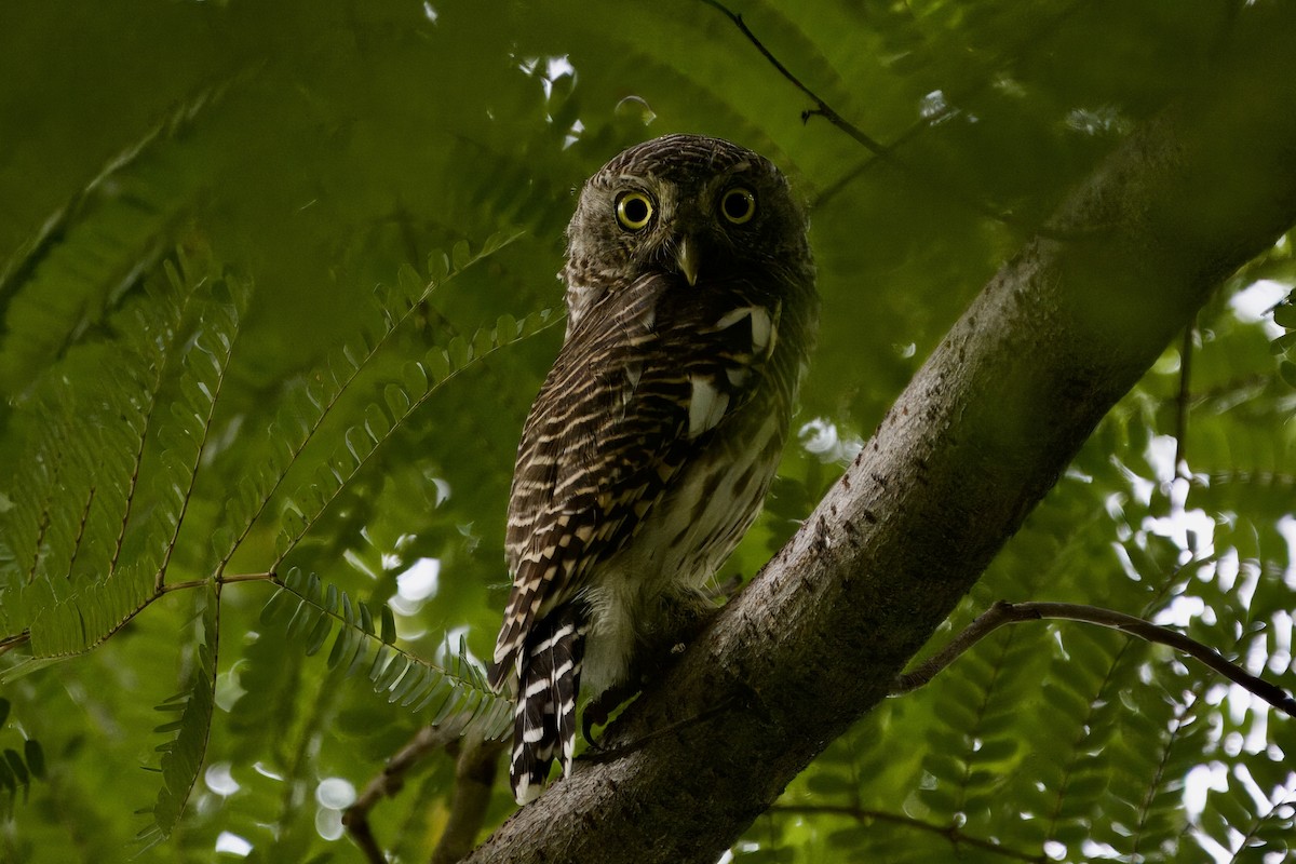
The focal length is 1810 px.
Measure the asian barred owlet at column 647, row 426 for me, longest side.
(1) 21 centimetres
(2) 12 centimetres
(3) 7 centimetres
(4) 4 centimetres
(1)
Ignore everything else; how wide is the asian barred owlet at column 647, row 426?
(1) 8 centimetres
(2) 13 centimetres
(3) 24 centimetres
(1)
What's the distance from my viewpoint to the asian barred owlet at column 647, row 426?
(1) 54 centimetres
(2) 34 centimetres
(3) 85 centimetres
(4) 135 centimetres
(1)
